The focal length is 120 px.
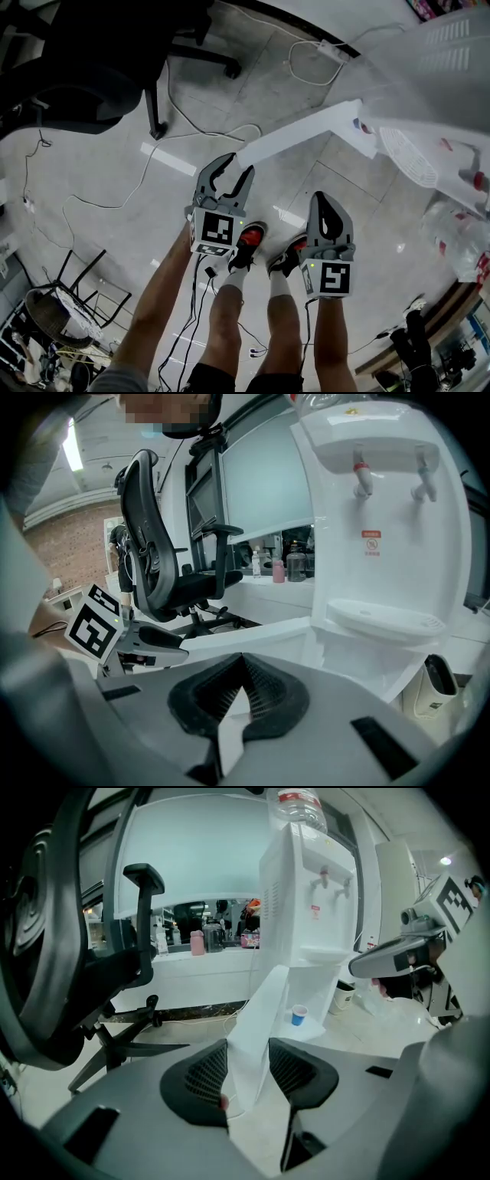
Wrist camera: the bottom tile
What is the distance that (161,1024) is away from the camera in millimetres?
587

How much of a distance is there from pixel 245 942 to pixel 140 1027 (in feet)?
2.456

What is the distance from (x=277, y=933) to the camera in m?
0.348

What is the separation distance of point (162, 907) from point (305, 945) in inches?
38.06

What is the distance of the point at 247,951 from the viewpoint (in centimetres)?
62.7

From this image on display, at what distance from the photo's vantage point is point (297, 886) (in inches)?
8.70

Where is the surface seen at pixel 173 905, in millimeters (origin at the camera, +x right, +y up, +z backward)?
(-551, 595, -700)

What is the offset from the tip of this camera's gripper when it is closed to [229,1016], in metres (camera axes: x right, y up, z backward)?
(-0.102, -0.151, -0.577)

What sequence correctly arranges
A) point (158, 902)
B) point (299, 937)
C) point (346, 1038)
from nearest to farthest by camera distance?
1. point (299, 937)
2. point (346, 1038)
3. point (158, 902)

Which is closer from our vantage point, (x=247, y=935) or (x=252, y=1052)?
(x=252, y=1052)

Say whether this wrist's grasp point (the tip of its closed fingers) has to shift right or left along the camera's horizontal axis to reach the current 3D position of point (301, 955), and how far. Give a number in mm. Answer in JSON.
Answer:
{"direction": "right", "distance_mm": 152}

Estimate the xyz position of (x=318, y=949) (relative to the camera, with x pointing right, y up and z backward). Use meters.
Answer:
(0.214, 0.096, -0.293)

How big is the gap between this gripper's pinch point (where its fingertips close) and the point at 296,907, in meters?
0.302

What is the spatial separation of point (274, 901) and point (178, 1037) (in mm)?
743

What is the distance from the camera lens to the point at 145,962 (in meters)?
0.258

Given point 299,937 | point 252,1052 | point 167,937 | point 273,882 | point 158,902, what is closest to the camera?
point 252,1052

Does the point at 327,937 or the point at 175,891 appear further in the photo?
the point at 175,891

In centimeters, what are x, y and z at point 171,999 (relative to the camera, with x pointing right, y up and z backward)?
(-41.5, -9.4, -58.4)

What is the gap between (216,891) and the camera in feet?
2.300

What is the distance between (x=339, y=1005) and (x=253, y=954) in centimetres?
63.3

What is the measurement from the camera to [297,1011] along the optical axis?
0.504 meters

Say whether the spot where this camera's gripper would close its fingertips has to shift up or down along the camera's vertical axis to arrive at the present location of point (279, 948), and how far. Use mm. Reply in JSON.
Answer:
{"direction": "up", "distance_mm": 164}

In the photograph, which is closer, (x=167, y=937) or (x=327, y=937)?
(x=327, y=937)

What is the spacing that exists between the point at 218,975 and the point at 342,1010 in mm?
807

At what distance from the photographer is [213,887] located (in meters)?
0.685

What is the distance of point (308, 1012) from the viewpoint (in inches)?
21.72

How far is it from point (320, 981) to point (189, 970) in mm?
635
